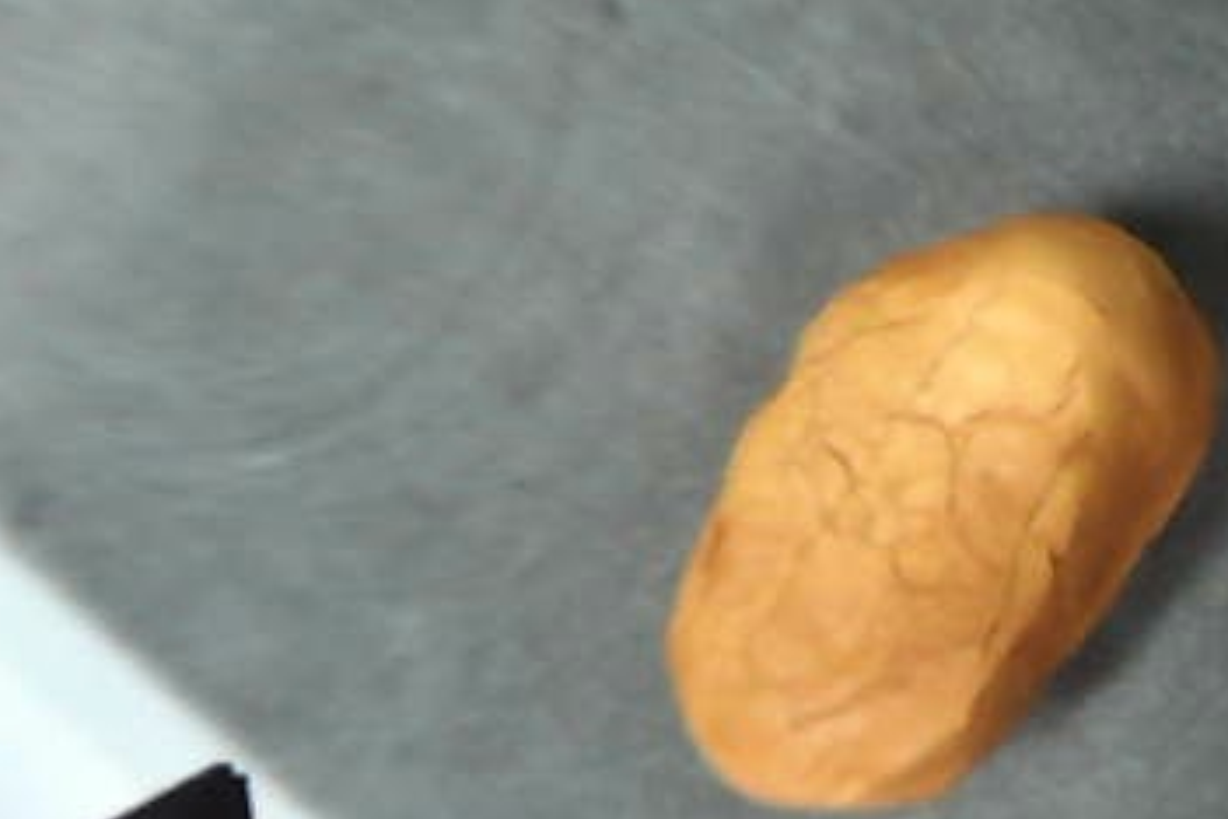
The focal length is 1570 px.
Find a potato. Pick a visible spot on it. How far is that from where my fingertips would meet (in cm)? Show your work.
Where the fingertips would meet: at (845, 811), depth ≈ 12.3 cm
Potato: at (988, 421), depth ≈ 19.7 cm
Ahead = object depth - fingertip depth = 19.7 - 12.3 = 7.4 cm
Right of the fingertips ≈ 1.8 cm
Down from the fingertips ≈ -3.1 cm
Straight-line distance = sqrt(ahead^2 + right^2 + down^2) = sqrt(7.4^2 + 1.8^2 + (-3.1)^2) = 8.2 cm
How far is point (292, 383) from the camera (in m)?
0.281
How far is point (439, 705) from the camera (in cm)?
26.8
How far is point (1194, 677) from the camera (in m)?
0.232
